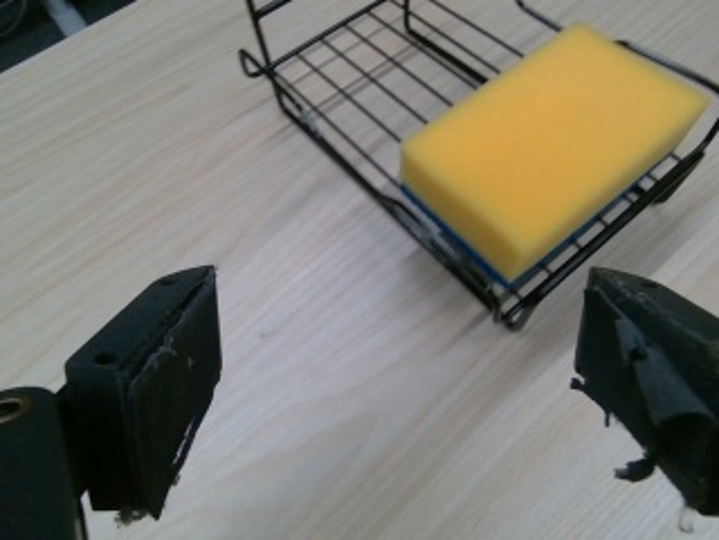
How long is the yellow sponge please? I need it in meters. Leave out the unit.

0.114

